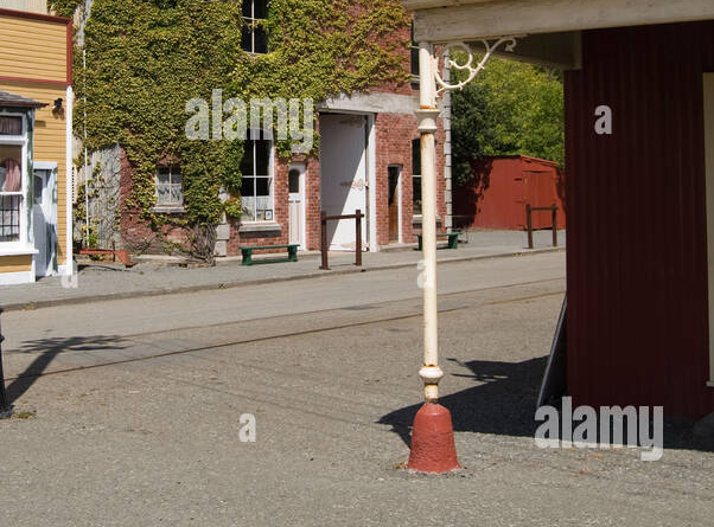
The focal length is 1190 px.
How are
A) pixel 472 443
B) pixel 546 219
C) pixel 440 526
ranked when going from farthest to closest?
1. pixel 546 219
2. pixel 472 443
3. pixel 440 526

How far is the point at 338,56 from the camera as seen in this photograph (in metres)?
29.0

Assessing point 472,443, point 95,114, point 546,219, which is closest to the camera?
point 472,443

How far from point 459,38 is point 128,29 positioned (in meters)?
19.5

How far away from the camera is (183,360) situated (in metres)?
12.4

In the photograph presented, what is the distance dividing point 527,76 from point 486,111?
11644mm

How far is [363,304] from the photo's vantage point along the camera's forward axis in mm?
18146

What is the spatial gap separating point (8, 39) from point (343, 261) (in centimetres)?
912

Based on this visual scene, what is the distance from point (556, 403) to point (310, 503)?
11.2 ft

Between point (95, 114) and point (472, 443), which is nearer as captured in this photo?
point (472, 443)

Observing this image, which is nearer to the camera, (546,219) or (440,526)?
(440,526)

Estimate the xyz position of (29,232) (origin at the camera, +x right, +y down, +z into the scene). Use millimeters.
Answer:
(-6195, -571, 21998)

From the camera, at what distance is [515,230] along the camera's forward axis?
40.2 meters

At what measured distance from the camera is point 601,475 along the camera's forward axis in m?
7.68

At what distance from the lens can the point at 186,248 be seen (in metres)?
26.0

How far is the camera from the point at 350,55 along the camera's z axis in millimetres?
29367

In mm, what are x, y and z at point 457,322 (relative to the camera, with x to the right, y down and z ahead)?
(1300, 767, 15869)

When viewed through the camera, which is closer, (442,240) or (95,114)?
(95,114)

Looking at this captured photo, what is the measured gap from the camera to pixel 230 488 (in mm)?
7161

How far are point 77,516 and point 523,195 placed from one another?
34.2 meters

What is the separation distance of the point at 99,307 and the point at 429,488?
1212 centimetres

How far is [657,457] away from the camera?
8.15 m

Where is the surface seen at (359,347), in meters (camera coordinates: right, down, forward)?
(0.02, 0.93, 13.38)
